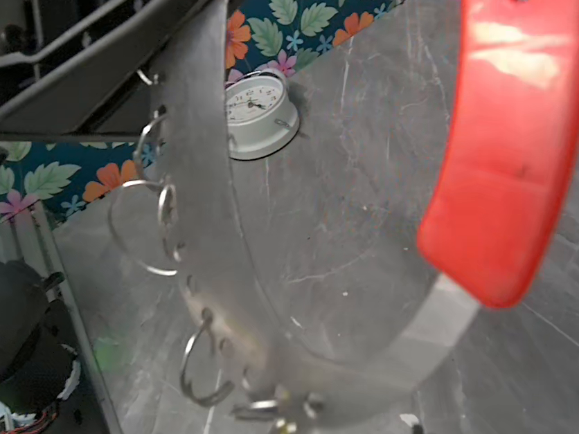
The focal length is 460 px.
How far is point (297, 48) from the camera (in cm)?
83.0
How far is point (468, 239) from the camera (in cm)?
6.6
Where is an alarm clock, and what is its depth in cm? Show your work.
Pixel: (258, 106)
Edge pixels: (259, 70), (265, 156)
Apparent size = √((265 - 259)² + (156 - 70)²) = 86 px
True size ≈ 12.4 cm
Depth = focal length · true size / apparent size = 460 · 12.4 / 86 = 66.3 cm
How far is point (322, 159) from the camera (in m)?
0.582
